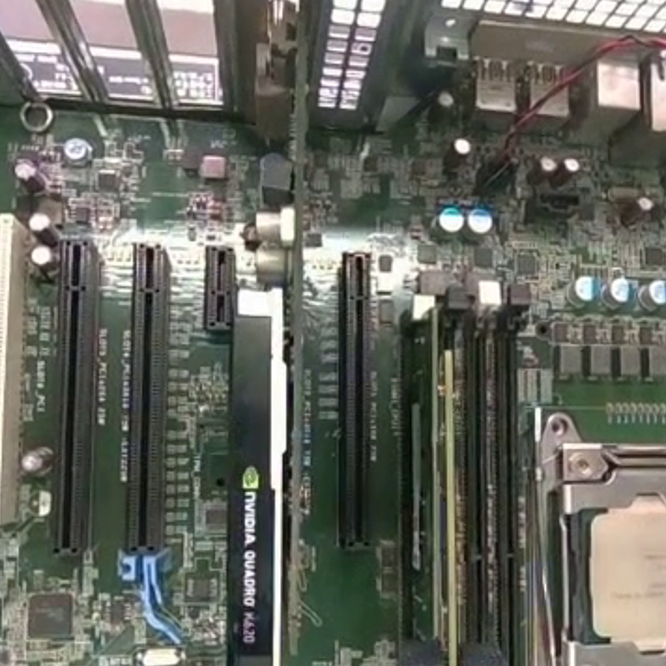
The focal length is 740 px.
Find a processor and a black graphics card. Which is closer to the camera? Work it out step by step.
Processor: pixel (650, 569), depth ~ 23.7 cm
Black graphics card: pixel (253, 496), depth ~ 15.6 cm
Compare the depths: 15.6 < 23.7
Closer: black graphics card
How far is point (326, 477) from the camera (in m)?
0.228
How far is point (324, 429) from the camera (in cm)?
22.8
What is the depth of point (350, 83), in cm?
21.0
